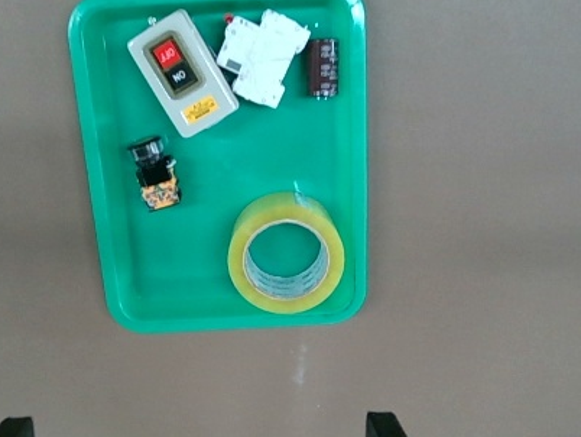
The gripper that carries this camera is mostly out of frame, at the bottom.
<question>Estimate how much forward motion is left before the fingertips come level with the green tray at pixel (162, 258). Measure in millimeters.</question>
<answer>421</answer>
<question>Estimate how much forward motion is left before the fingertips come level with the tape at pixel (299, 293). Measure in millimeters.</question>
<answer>381</answer>
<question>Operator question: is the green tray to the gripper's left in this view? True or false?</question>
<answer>true</answer>
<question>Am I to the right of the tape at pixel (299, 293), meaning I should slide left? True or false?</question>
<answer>false</answer>
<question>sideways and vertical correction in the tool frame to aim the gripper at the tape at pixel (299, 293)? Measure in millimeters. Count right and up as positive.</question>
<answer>(69, -49)</answer>
